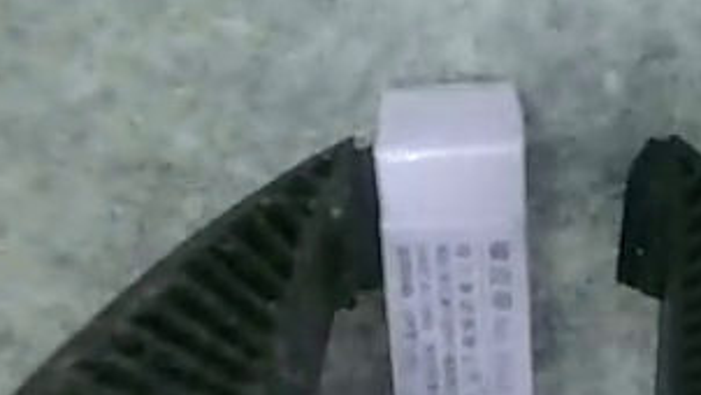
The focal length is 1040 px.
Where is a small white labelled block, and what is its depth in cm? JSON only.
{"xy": [463, 331], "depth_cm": 11.8}
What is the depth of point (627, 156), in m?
0.122
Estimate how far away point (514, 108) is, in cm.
11.5
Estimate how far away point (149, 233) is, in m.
0.126
